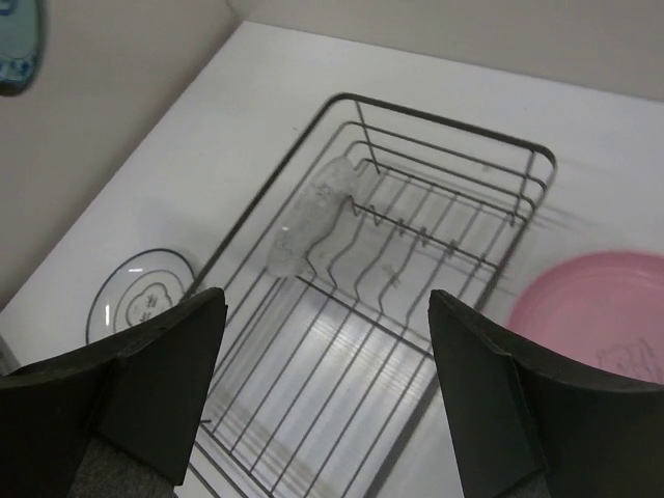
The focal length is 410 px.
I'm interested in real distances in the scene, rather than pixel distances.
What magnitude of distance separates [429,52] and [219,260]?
0.414 metres

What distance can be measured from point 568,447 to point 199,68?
0.864m

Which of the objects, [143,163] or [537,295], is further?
[143,163]

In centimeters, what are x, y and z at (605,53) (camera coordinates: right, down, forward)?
(27.9, -20.4, 42.6)

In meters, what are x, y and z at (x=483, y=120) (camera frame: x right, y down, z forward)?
(0.178, -0.156, 0.505)

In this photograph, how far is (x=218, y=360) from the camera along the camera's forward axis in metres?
0.486

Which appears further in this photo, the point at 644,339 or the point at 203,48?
the point at 203,48

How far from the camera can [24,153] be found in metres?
0.613

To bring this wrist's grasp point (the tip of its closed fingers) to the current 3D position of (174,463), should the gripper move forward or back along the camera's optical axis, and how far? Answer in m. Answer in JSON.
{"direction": "back", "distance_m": 0.044}

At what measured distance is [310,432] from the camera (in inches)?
16.21

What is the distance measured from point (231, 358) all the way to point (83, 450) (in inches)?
16.75

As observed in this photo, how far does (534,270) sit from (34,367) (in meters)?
0.416

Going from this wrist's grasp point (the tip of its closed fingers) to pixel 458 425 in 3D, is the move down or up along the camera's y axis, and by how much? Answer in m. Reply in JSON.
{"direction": "down", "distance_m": 0.030}

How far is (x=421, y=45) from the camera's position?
0.571 meters

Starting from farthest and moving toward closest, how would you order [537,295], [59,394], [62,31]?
[62,31] → [537,295] → [59,394]

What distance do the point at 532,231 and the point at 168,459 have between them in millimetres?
410

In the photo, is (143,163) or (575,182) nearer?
(575,182)

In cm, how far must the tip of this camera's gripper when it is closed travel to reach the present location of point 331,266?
33.6

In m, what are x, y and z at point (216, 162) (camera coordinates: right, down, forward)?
(-0.197, -0.132, 0.640)

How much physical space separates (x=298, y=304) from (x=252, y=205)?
0.126 m

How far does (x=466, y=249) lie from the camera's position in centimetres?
44.0

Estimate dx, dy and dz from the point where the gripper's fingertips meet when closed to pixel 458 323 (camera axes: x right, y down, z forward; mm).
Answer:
(38, 2, -38)

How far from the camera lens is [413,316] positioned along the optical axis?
42.7cm

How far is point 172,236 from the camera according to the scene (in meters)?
0.601

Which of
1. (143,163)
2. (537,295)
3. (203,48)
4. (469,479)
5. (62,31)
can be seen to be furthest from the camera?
(203,48)

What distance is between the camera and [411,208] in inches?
19.12

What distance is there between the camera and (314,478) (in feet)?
1.273
